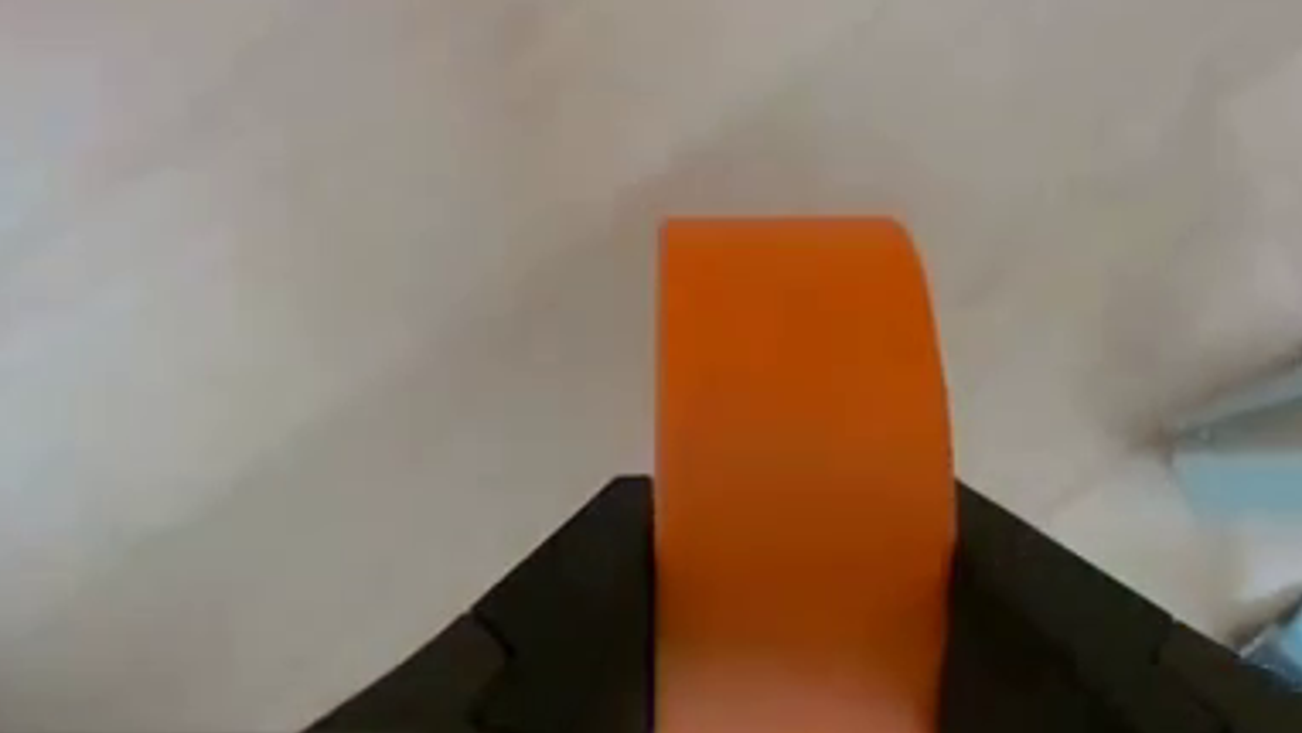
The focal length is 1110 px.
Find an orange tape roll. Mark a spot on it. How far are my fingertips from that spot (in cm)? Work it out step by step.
Where the fingertips would meet: pixel (780, 528), depth ≈ 11.0 cm
Orange tape roll: pixel (799, 431), depth ≈ 9.0 cm
Forward = object depth − fingertip depth = 9.0 − 11.0 = -2.0 cm
Right of the fingertips ≈ 0.0 cm
Down from the fingertips ≈ -1.1 cm
Straight-line distance = √(forward² + right² + down²) = √((-2.0)² + 0.0² + (-1.1)²) = 2.3 cm
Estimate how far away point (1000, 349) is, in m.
0.191
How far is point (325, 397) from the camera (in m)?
0.177
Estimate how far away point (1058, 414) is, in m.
0.196
